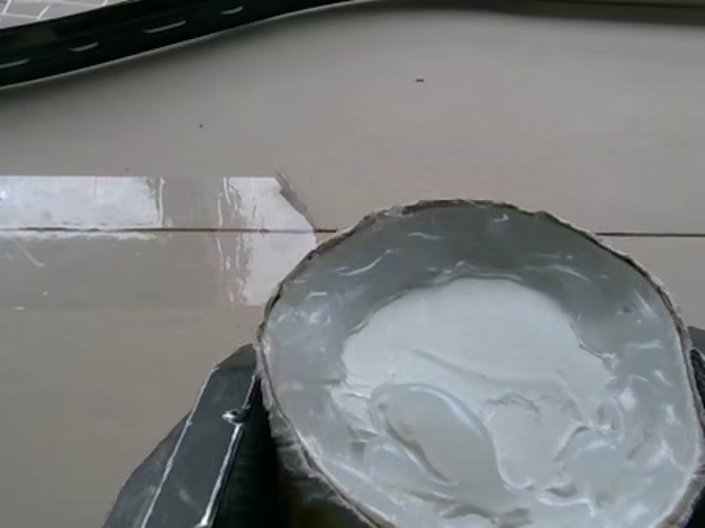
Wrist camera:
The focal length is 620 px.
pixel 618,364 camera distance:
0.072 m
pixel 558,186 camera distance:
0.203 m
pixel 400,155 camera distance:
0.214 m
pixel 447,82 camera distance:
0.250 m
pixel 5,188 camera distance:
0.200 m
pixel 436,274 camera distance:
0.081 m
